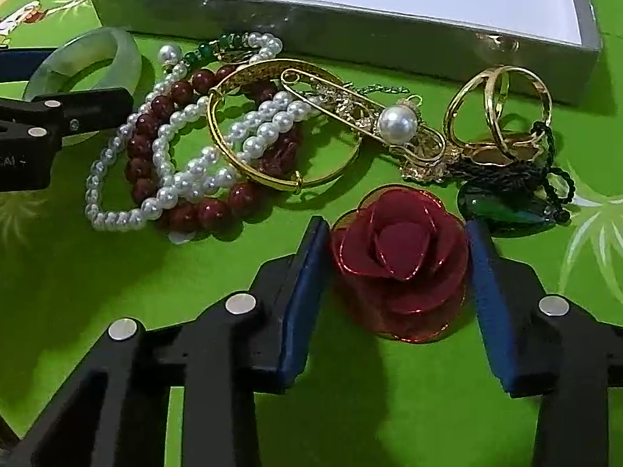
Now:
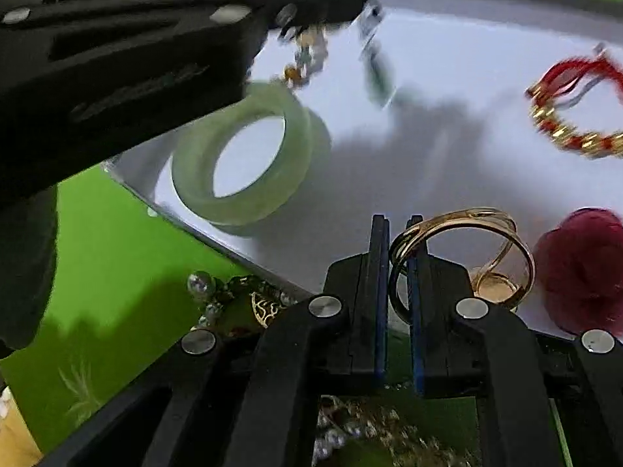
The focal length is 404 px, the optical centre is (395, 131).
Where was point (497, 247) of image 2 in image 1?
hidden
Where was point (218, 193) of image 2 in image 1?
hidden
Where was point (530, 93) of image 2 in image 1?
out of view
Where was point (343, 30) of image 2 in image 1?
out of view
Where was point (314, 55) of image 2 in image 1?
out of view
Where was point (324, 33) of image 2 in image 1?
out of view
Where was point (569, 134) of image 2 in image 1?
out of view
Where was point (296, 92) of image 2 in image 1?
out of view
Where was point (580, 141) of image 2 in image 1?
out of view
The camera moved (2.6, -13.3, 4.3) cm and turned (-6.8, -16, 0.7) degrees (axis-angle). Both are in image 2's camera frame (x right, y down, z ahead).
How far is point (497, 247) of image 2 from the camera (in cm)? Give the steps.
Same point in image 1: hidden, so can't triangulate
Depth by eye ≈ 14.8 cm
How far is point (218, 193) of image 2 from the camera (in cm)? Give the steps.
Same point in image 1: hidden, so can't triangulate
Depth by eye ≈ 19.2 cm
